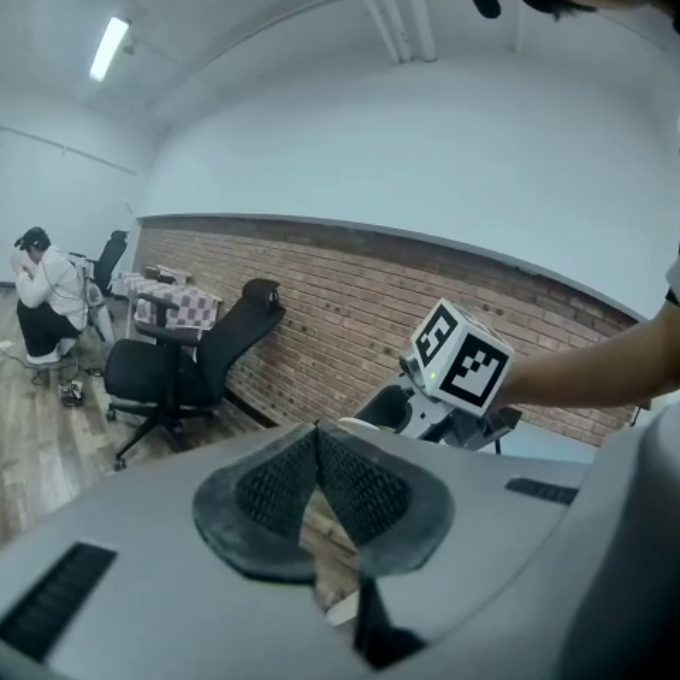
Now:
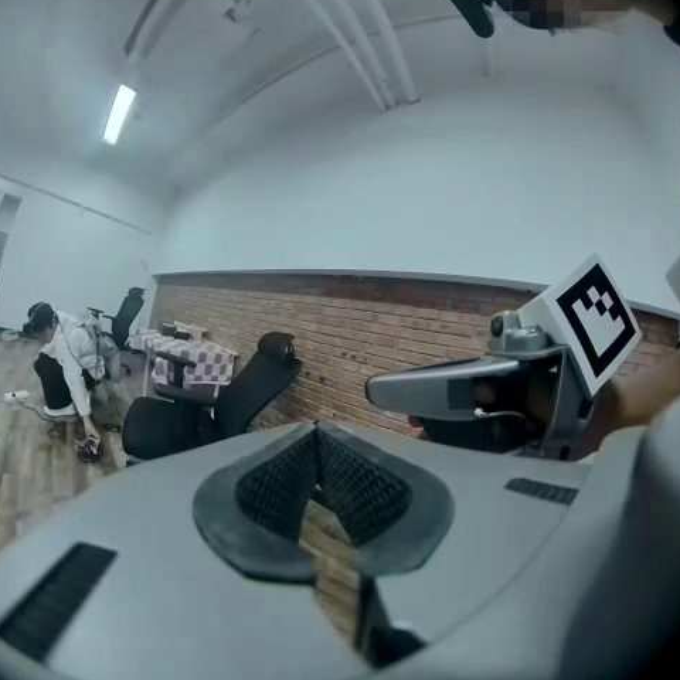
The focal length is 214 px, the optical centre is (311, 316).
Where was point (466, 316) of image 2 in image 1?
[452, 282]
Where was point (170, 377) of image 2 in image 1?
[153, 319]
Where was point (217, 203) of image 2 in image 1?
[209, 142]
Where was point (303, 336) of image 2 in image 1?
[289, 285]
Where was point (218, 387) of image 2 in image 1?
[201, 332]
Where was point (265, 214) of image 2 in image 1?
[260, 156]
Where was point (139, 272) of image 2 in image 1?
[122, 215]
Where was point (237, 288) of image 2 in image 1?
[224, 232]
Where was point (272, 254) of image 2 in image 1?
[264, 198]
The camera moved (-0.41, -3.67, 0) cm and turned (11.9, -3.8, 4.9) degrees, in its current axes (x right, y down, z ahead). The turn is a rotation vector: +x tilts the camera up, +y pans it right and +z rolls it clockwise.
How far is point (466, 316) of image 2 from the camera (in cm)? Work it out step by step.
In image 1: (452, 282)
Lens distortion: too large to triangulate
Estimated depth: about 89.5 cm
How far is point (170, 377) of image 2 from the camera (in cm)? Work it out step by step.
In image 1: (153, 319)
Lens distortion: too large to triangulate
Estimated depth: about 119.9 cm
